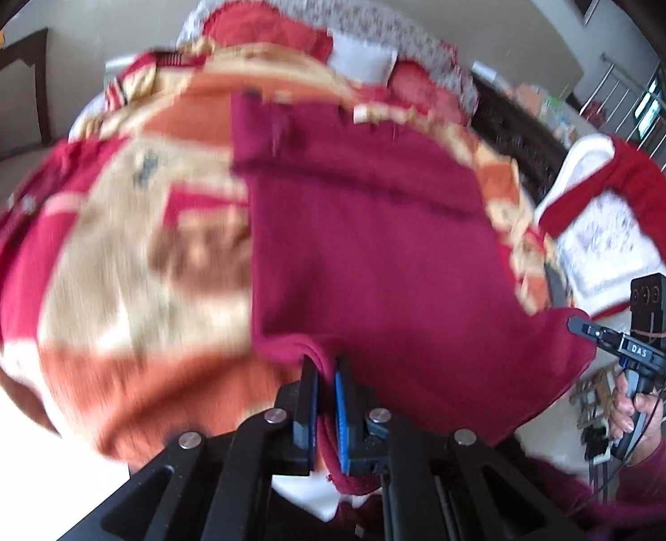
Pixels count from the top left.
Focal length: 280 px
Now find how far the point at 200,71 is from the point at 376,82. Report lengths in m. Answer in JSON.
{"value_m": 0.688}
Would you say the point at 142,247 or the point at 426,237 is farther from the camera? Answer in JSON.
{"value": "point at 426,237"}
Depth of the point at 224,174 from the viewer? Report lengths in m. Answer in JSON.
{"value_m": 0.271}
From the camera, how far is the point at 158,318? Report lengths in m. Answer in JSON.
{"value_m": 0.159}
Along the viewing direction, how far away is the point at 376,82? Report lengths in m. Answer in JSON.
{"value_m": 0.824}
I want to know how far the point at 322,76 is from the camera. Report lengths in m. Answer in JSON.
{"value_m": 0.478}
